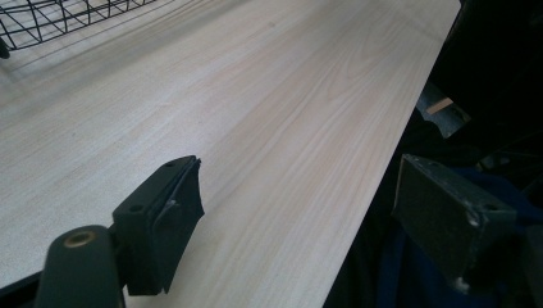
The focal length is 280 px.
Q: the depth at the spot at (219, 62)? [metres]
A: 0.200 m
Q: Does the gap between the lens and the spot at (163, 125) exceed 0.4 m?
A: no
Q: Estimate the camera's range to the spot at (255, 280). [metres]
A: 0.148 m
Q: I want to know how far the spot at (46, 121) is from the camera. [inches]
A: 5.5 in
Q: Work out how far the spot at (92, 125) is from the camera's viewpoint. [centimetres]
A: 14.7 cm
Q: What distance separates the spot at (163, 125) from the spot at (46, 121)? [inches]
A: 2.2 in
